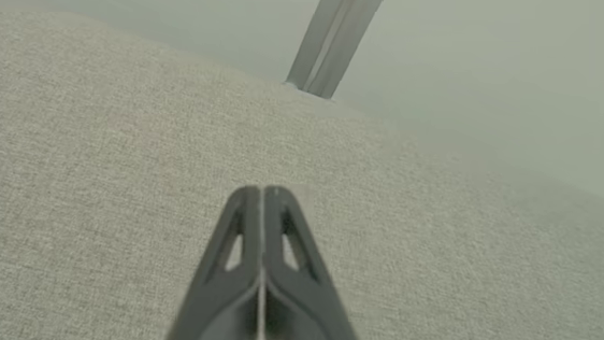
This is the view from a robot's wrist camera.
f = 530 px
Q1. How far from the camera would you say point (104,51) is? (Unit: metres)
A1. 0.394

Q2. How far from the camera would you say point (3,275) is? (Unit: metres)
A2. 0.202

Q3. How far from the camera would you say point (301,108) is? (Unit: metres)
A3. 0.444

Q4. How far from the camera would you say point (464,246) is? (Unit: metres)
A4. 0.362

